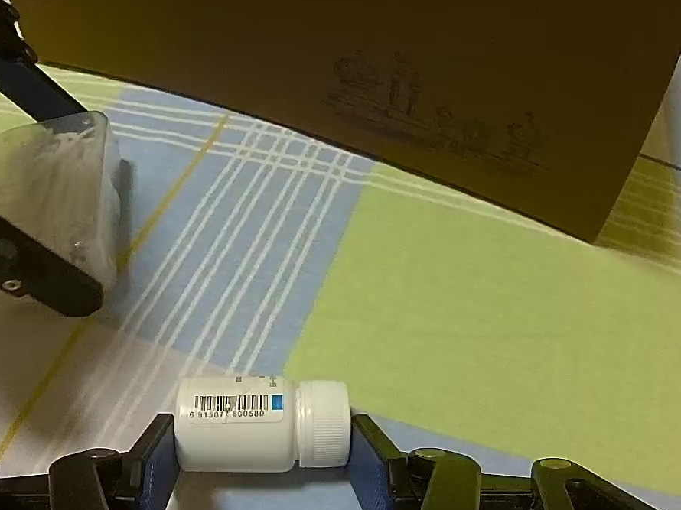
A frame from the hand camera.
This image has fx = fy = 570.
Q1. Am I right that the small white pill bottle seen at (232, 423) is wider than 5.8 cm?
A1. No

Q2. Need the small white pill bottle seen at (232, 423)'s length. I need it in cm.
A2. 4.2 cm

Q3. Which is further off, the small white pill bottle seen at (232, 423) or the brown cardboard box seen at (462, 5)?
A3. The brown cardboard box

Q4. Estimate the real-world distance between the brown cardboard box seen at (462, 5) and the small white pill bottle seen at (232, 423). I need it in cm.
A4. 14.5 cm

